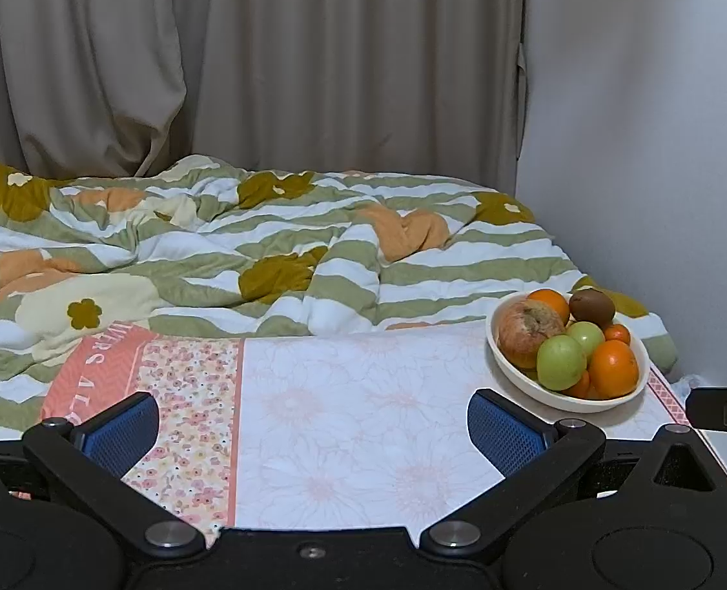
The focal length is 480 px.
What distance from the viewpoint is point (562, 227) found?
135.8 cm

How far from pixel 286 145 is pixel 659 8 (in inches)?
47.41

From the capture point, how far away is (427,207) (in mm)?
1246

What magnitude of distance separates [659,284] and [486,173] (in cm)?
84.4

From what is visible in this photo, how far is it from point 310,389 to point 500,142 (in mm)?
1361

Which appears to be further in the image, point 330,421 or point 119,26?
point 119,26

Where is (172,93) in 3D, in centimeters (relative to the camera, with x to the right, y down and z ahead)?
(-53.7, -58.1, 121.4)

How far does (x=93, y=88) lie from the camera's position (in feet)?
3.881

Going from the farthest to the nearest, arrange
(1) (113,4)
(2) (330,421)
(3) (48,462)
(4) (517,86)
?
(4) (517,86) → (1) (113,4) → (2) (330,421) → (3) (48,462)

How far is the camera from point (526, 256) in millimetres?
1072

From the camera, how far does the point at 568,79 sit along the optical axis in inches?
47.24

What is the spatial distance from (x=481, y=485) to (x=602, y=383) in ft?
0.526

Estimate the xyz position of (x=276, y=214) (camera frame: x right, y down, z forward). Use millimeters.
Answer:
(-218, -203, 1187)

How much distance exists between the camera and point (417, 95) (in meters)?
1.488

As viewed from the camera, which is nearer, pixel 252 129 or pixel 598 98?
pixel 598 98

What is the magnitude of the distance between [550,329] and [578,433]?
391mm

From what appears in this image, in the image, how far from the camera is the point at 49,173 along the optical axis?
49.51 inches

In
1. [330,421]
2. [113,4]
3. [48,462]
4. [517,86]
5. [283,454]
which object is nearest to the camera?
[48,462]

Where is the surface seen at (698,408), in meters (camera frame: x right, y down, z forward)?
(0.155, 0.052, 0.177)

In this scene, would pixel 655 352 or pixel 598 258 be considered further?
pixel 598 258

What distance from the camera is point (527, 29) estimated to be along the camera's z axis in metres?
1.335

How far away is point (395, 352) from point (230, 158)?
1.207 metres

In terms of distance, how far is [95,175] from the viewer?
1308mm
